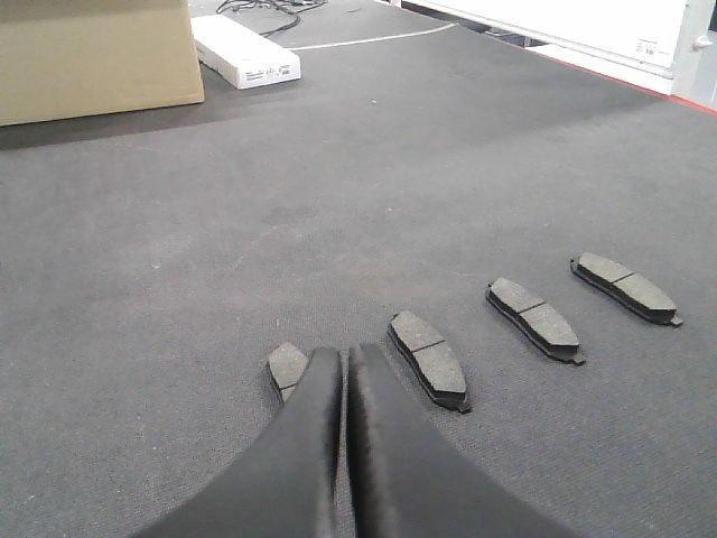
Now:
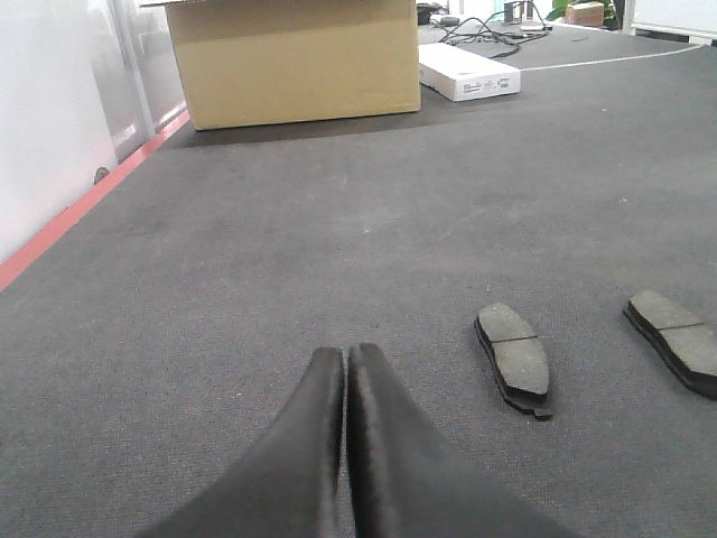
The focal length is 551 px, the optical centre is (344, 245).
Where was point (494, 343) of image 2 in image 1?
[283, 390]
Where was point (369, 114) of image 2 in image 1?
[149, 107]
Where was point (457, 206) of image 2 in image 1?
[246, 227]
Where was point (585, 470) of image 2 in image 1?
hidden
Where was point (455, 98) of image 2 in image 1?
[239, 85]
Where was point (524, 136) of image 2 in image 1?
[306, 135]
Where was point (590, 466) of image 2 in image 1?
hidden
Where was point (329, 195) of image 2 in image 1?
[113, 222]
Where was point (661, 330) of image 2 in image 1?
[414, 352]
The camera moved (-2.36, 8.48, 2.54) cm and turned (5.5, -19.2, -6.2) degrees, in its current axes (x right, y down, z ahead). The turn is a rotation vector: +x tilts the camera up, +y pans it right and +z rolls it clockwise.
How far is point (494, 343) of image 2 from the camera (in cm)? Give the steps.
In image 1: (283, 390)
Lens distortion: small
Without the rotation = (283, 390) rotated by (-5.5, 19.2, 6.2) degrees = (451, 454)
Parallax in y = 454 − 343 = 111 px
Pixels from centre = 454 − 245 = 209 px
Depth = (focal length × move down − pixels from centre × move ahead) / parallax = (551 × 8.48 − 209 × 2.54) / 111 = (4672.48 − 530.86) / 111 = 4141.62 / 111 = 37.3 cm
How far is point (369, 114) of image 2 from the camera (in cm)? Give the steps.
In image 1: (149, 107)
Lens distortion: small
Without the rotation = (149, 107) rotated by (-5.5, 19.2, 6.2) degrees = (355, 159)
Parallax in y = 159 − 114 = 45 px
Pixels from centre = 159 − 245 = -86 px
Depth = (focal length × move down − pixels from centre × move ahead) / parallax = (551 × 8.48 − (-86) × 2.54) / 45 = (4672.48 − (-218.44)) / 45 = 4890.92 / 45 = 108.7 cm
